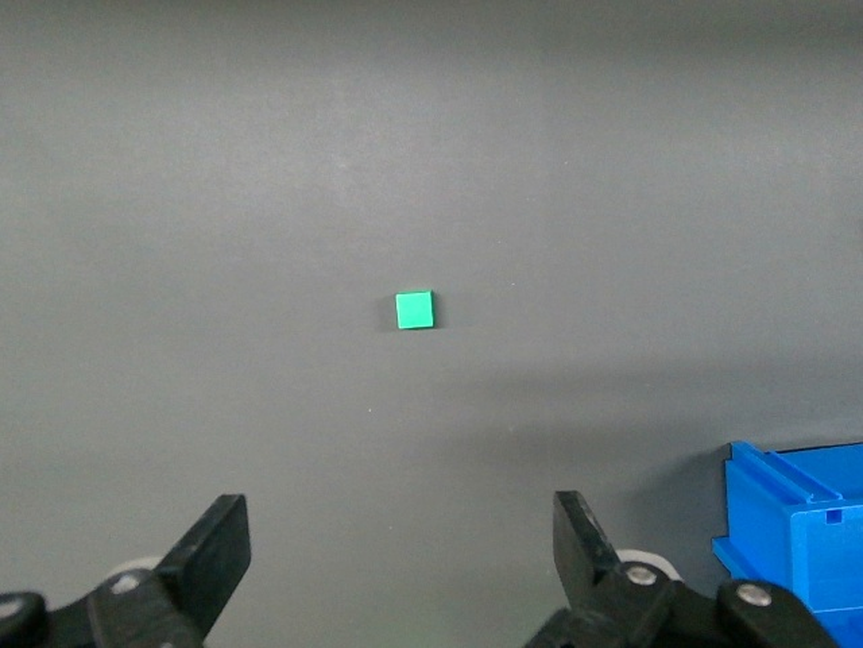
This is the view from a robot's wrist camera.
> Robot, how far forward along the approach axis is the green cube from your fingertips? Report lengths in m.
Around 0.389 m
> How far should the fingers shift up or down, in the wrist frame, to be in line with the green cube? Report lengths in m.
Up by 0.052 m
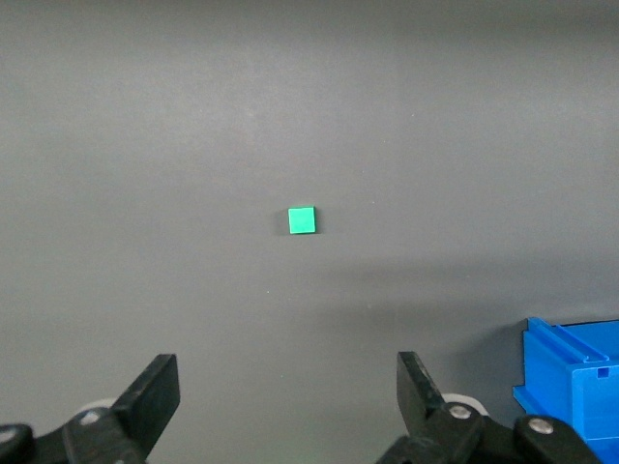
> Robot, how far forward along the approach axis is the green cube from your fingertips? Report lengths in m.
Around 0.386 m
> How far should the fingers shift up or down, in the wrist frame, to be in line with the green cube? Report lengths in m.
Up by 0.056 m
